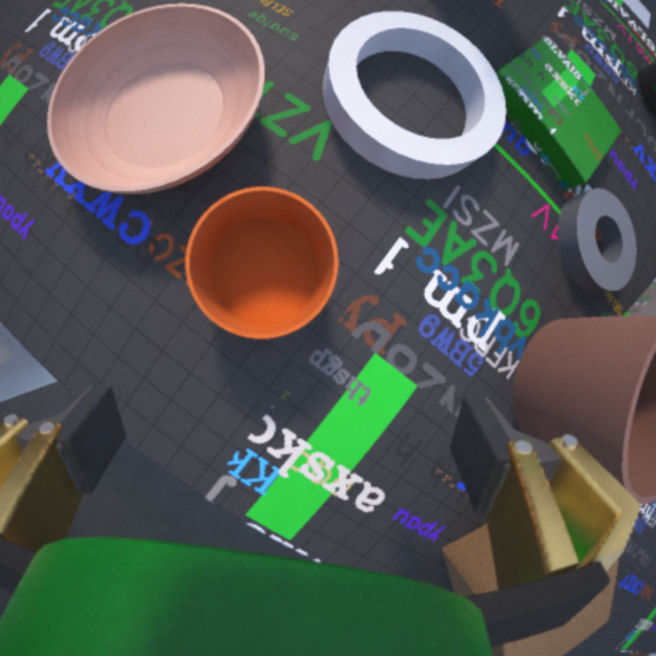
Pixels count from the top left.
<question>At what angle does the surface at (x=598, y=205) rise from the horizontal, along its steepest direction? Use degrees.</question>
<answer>approximately 0 deg</answer>
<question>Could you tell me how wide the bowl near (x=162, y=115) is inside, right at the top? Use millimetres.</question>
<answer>approximately 108 mm</answer>
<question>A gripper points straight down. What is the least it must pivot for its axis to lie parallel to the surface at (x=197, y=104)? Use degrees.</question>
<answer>approximately 90 deg</answer>
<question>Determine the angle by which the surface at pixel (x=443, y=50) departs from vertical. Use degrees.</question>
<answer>approximately 1 deg</answer>
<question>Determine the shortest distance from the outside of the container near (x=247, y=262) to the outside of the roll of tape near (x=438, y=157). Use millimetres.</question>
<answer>approximately 53 mm</answer>
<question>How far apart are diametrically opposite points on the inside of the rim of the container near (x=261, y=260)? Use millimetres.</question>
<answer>approximately 56 mm</answer>
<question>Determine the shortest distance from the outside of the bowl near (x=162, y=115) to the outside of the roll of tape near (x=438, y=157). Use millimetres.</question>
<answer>approximately 34 mm</answer>
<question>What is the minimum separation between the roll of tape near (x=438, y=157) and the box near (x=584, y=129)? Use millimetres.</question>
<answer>approximately 5 mm</answer>
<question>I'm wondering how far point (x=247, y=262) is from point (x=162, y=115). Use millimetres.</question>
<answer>approximately 96 mm</answer>
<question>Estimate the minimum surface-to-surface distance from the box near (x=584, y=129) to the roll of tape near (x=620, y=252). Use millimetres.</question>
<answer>approximately 6 mm</answer>
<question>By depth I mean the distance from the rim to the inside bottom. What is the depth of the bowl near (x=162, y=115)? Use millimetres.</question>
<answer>approximately 30 mm</answer>
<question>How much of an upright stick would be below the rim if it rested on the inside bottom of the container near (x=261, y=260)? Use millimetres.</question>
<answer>approximately 39 mm</answer>
